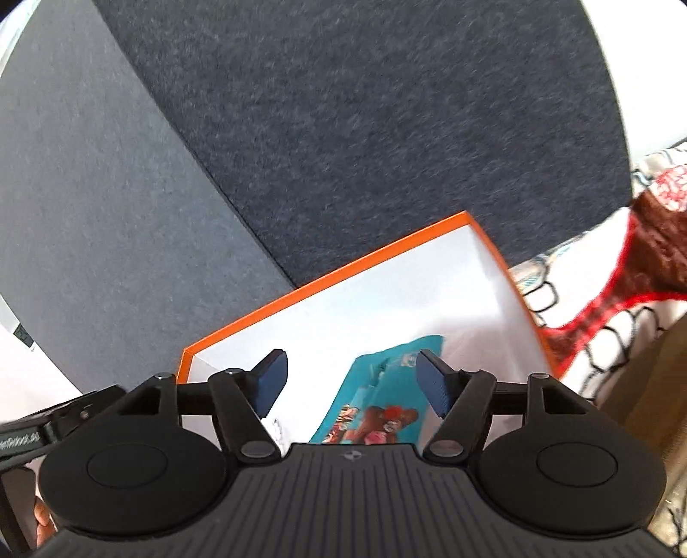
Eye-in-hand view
Operator: Guess how far pixel 156,73 is from the lens. Measure in millimetres. Answer in a sentence.
Robot: From the look of it, pixel 156,73 is 197 mm from the camera.
Operator: Which of pixel 402,305 and pixel 387,122 is at the front, depth-wise? Answer in a sentence.
Robot: In this photo, of pixel 402,305 and pixel 387,122, the one closer to the camera is pixel 387,122.
Operator: What depth does the camera see pixel 568,145 at, in millimetres? Tell me briefly.
Robot: Looking through the camera, pixel 568,145 is about 221 mm away.
Operator: Depth of pixel 173,32 from the viewer, in millimetres? Tell me briefly.
Robot: Looking through the camera, pixel 173,32 is about 177 mm away.
Operator: Estimate how far from the lens pixel 152,132 is. Measure in millimetres. Tell me briefly.
Robot: Pixel 152,132 lies at roughly 224 mm from the camera.
Operator: In this picture, how far from the camera is pixel 360,126, in millimetres? Tell me briefly.
Robot: The distance from the camera to pixel 360,126 is 231 mm.
